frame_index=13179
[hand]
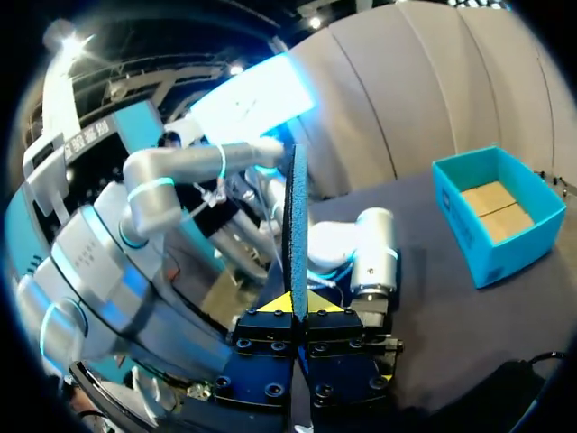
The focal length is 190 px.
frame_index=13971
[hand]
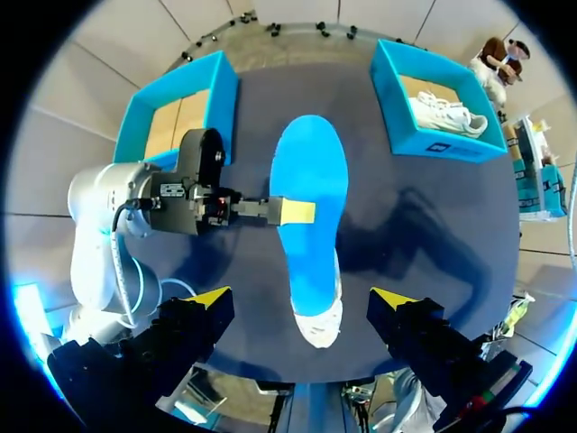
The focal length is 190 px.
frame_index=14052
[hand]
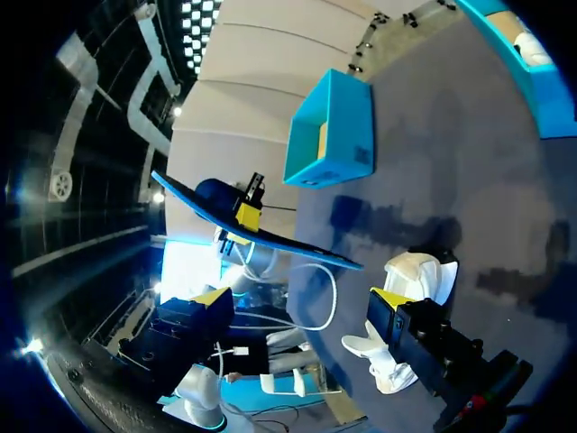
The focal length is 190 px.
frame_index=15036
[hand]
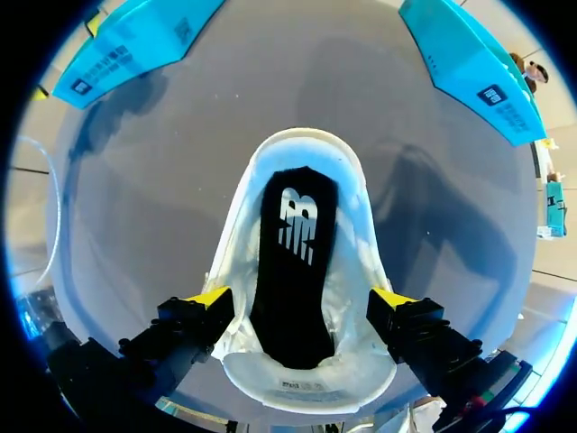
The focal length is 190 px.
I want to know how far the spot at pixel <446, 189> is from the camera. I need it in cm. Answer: Close to 20.4 centimetres.
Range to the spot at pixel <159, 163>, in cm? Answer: Around 17.4 centimetres.
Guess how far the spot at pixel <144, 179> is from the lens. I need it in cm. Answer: About 17.3 centimetres from the camera.
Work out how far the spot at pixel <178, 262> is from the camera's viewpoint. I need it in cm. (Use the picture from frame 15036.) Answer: 18.1 centimetres or so.
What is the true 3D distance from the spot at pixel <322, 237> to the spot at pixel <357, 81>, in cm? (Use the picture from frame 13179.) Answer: Close to 160.7 centimetres.
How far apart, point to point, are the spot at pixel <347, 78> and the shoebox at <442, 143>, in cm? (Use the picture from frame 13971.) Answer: 32.3 centimetres or so.
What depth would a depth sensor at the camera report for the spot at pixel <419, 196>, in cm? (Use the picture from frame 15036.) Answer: Depth: 20.1 centimetres.
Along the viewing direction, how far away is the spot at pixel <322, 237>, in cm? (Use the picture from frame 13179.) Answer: Depth: 39.4 centimetres.
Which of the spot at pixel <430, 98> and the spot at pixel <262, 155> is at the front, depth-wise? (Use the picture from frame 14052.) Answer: Looks like the spot at pixel <430, 98>.
